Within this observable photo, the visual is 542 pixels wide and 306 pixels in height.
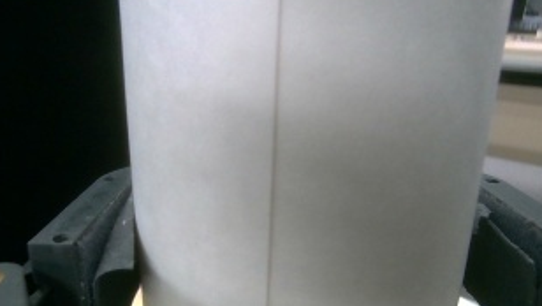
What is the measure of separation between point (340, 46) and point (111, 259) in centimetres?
5.6

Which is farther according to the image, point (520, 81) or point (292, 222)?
point (520, 81)

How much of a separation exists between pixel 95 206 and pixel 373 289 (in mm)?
55

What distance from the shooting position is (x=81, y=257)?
0.064 metres

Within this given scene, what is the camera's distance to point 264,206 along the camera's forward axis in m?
0.058

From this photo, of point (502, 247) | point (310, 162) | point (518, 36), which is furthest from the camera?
point (518, 36)

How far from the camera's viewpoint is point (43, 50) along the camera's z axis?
1.007m

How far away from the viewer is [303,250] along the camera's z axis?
2.35 inches

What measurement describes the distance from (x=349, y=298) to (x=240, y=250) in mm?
20

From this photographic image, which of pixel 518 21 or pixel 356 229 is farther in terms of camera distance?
pixel 518 21

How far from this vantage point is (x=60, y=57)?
105.4cm

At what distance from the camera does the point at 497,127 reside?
1365mm

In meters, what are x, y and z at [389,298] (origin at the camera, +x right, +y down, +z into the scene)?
(0.020, 0.025, 0.065)

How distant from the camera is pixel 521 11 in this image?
1628mm

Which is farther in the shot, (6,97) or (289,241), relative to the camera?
(6,97)

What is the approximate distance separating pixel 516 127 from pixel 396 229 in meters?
1.508

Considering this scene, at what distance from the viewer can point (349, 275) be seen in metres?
0.062

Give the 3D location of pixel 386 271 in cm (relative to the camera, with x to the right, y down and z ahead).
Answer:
(1.9, 2.0, 6.3)

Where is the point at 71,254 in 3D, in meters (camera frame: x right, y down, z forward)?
(-0.034, 0.017, 0.063)

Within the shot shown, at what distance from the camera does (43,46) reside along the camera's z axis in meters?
1.006

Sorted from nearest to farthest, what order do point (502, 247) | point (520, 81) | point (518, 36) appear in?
point (502, 247) → point (520, 81) → point (518, 36)

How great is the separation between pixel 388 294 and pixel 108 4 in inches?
52.87
